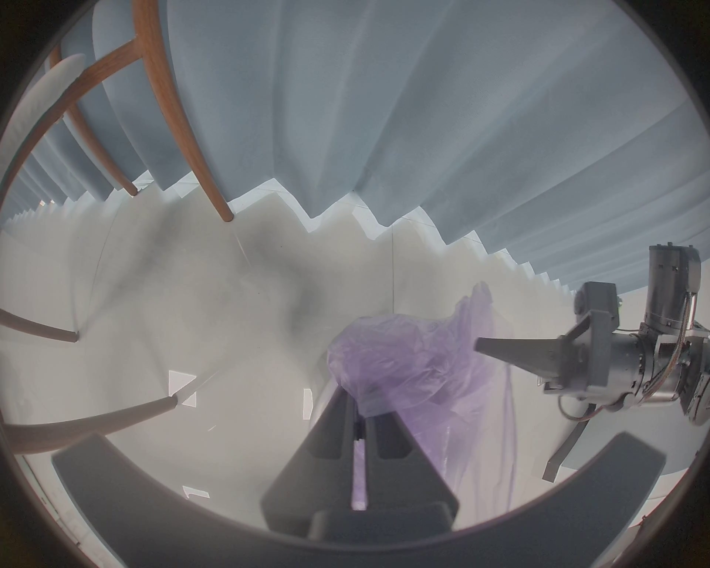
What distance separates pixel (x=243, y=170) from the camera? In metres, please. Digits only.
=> 0.319
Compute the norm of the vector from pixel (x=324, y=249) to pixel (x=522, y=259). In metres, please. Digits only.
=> 0.745
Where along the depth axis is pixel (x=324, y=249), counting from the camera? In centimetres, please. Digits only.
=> 43.8
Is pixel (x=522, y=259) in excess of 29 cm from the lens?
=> Yes.
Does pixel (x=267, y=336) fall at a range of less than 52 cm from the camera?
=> Yes.
